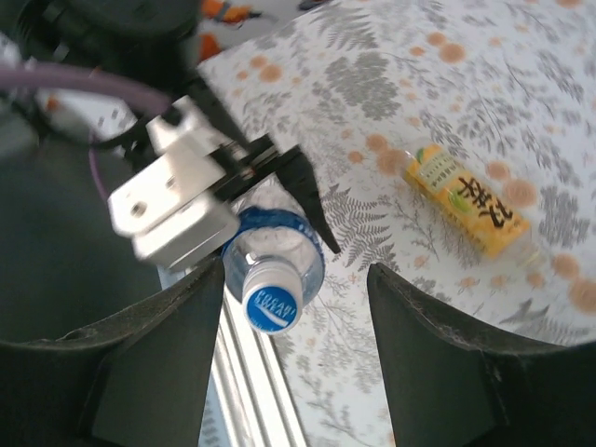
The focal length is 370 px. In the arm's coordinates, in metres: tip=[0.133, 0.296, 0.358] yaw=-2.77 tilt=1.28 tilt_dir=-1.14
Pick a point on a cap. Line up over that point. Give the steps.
Cap: pixel (272, 292)
Spot straight below the gripper: (354, 343)
Error right in the image: about -0.017 m
Error up in the image: about -0.003 m
Image right, in the arm's axes = (cos(yaw), sin(yaw)) = (cos(-2.77), sin(-2.77)) = (-0.932, -0.363)
Image up, in the arm's axes = (-sin(yaw), cos(yaw)) = (0.363, -0.932)
Move = error right * image right + error up * image up = -0.017 * (-0.932, -0.363) + (-0.003) * (0.363, -0.932) = (0.015, 0.009) m
Goal = tip + move = (0.133, 0.296) + (0.015, 0.009) = (0.148, 0.305) m
Distance to move = sqrt(0.015^2 + 0.009^2) = 0.017 m
Already lined up (within 0.02 m)? 0.017 < 0.02, so yes
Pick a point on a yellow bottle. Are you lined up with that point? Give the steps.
Yellow bottle: pixel (491, 223)
Spot straight below the gripper: (354, 343)
Error right in the image: about 0.170 m
Error up in the image: about 0.125 m
Image right, in the arm's axes = (cos(yaw), sin(yaw)) = (cos(-2.77), sin(-2.77)) = (-0.932, -0.363)
Image up, in the arm's axes = (-sin(yaw), cos(yaw)) = (0.363, -0.932)
Move = error right * image right + error up * image up = 0.170 * (-0.932, -0.363) + 0.125 * (0.363, -0.932) = (-0.113, -0.178) m
Goal = tip + move = (0.133, 0.296) + (-0.113, -0.178) = (0.020, 0.118) m
Distance to move = sqrt((-0.113)^2 + (-0.178)^2) = 0.211 m
Lined up (within 0.02 m)? 0.211 >= 0.02, so no
